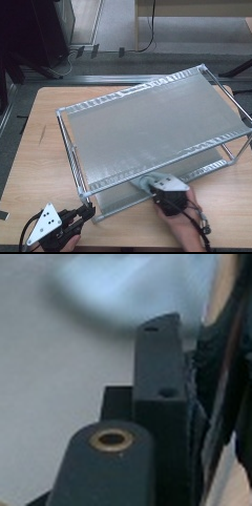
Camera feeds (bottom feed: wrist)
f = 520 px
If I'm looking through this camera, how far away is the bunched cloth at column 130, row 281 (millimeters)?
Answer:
roughly 289mm
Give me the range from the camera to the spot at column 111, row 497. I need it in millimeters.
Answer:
roughly 64mm
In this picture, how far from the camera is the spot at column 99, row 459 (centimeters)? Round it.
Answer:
roughly 7cm
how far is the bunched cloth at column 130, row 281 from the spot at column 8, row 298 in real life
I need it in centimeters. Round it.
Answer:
roughly 7cm
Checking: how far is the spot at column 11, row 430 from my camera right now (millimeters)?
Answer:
roughly 221mm
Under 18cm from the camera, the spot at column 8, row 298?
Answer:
no
